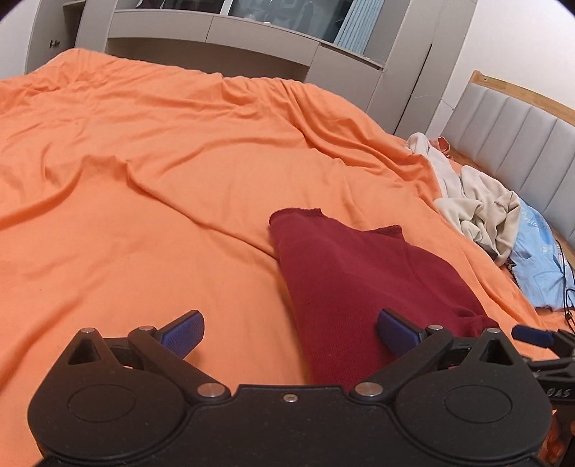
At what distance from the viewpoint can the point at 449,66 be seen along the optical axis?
54.85 inches

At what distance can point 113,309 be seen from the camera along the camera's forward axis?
175 mm

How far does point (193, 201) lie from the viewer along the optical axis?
0.319 meters

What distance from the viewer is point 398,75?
4.781 ft

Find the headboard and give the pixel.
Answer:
(521,119)

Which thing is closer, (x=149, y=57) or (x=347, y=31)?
(x=149, y=57)

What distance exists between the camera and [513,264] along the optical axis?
1.584ft

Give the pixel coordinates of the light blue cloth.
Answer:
(536, 266)

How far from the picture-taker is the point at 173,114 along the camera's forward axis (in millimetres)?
566

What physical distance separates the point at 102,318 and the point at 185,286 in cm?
8.2

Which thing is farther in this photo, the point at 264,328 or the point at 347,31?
the point at 347,31

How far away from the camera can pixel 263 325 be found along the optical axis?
217 millimetres

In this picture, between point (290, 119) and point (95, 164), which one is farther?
point (290, 119)

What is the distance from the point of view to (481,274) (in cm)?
38.4

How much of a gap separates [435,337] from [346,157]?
2.194ft

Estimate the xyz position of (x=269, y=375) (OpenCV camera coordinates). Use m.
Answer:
(-0.016, 0.093, 0.180)

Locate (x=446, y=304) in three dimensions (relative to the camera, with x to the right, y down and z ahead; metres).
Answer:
(0.174, 0.064, 0.263)

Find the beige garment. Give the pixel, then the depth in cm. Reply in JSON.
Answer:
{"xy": [478, 205], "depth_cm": 55.4}

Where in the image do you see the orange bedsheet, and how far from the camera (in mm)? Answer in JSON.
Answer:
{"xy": [144, 180], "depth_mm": 309}

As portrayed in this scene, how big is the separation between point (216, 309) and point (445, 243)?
37.3 centimetres

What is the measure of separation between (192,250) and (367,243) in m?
0.198

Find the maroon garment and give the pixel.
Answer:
(359, 284)
